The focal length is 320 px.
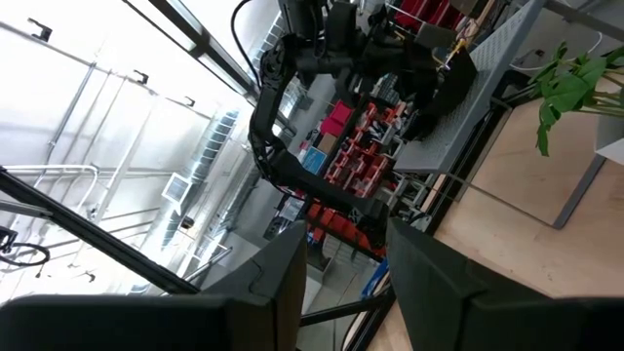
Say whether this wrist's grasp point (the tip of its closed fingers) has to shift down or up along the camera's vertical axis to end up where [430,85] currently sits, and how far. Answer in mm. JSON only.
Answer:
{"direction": "up", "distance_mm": 154}

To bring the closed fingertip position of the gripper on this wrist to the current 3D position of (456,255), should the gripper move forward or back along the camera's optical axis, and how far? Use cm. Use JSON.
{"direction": "back", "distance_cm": 3.5}

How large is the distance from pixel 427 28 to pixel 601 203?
305.3 cm

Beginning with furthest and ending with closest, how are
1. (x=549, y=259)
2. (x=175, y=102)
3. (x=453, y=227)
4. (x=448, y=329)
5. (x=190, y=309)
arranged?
(x=175, y=102) > (x=453, y=227) > (x=549, y=259) > (x=448, y=329) > (x=190, y=309)

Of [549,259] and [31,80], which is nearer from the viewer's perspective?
[549,259]

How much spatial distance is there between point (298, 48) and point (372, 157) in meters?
1.770

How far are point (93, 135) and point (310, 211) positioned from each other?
1.787 meters

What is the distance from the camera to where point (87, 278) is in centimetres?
284.8

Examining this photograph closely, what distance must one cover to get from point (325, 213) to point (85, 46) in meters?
2.013

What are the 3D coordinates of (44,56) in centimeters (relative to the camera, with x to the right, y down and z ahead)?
(-157.6, -70.9, 181.6)

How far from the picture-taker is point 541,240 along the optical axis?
372 mm

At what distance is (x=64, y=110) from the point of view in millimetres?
2093

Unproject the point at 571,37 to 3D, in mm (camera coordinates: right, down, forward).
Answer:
(1965, -1061, 2358)

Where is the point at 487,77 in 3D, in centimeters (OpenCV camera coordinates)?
(20.6, -11.8, 36.9)

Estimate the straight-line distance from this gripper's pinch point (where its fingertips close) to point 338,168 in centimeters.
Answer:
216.5

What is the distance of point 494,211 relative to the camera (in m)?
0.509

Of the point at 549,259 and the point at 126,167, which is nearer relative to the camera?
the point at 549,259

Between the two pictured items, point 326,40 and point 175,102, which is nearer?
point 326,40

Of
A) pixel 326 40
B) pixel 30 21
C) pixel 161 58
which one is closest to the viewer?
pixel 326 40

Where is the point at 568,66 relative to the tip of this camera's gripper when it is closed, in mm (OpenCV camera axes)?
(204, -111, 150)

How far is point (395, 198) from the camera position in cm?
221.3

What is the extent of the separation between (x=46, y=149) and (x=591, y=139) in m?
2.766

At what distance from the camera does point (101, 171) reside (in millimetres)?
2610

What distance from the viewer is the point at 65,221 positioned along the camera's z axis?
0.703m

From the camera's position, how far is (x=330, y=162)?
2246 mm

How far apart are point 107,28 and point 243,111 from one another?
76.31 inches

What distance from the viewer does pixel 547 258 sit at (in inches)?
13.68
